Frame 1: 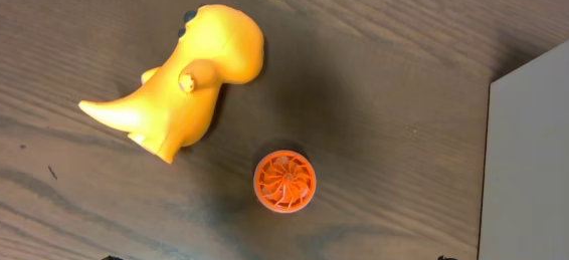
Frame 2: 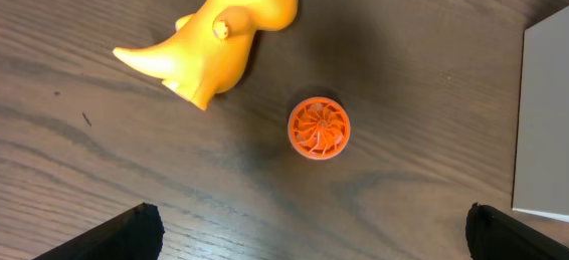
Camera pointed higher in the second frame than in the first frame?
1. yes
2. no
2

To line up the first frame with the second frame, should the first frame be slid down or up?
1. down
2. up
2

